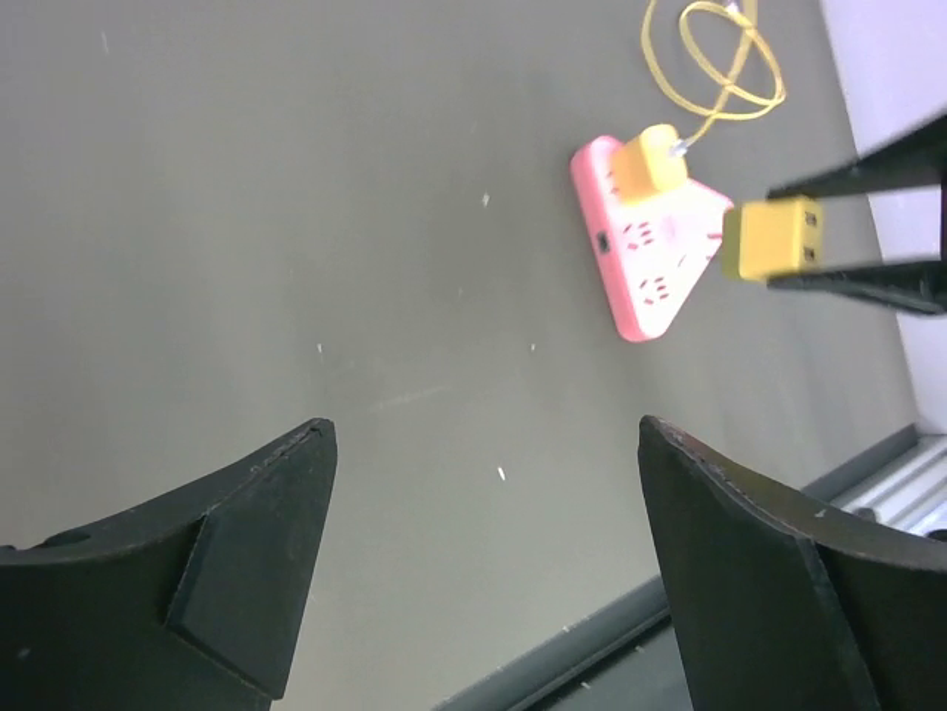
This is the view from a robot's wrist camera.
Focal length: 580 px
Would rotating the camera to the left push the pink triangular power strip further from the centre of view? yes
Is the gripper's horizontal pixel coordinate smaller or larger than the pink triangular power strip's, when x is measured from the right edge of the camera image? larger
Drag the yellow cube-shaped charger plug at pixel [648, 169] horizontally toward the nearest side edge of the frame. Which of its sides is at the front, right or left? right
